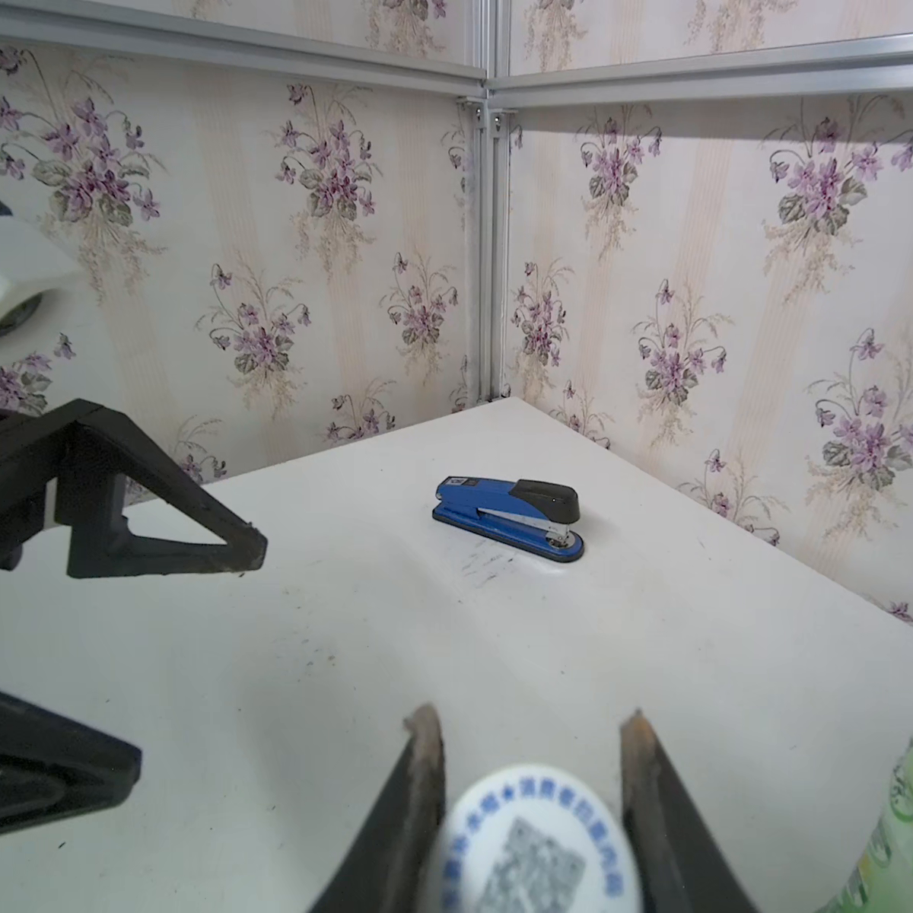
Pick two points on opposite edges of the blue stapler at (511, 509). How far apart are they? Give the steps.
True size ≈ 5.7 cm
Edges: (505, 543), (517, 481)
Apparent size = √((517 − 505)² + (543 − 481)²) = 63 px
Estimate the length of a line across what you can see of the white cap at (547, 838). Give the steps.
True size ≈ 2.6 cm
Edges: (436, 838), (626, 838)
Apparent size = 626 − 436 = 190 px
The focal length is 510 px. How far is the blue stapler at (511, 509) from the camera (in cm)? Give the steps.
Depth = focal length × true size / apparent size = 510 × 5.7 / 63 = 46.1 cm
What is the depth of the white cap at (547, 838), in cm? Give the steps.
Depth = focal length × true size / apparent size = 510 × 2.6 / 190 = 7.0 cm
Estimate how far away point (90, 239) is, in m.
0.493
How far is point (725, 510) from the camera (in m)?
0.576
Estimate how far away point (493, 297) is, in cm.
78.1
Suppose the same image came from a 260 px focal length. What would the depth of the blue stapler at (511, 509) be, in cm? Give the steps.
Depth = focal length × true size / apparent size = 260 × 5.7 / 63 = 23.5 cm
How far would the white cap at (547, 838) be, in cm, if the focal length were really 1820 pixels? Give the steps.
Depth = focal length × true size / apparent size = 1820 × 2.6 / 190 = 24.9 cm
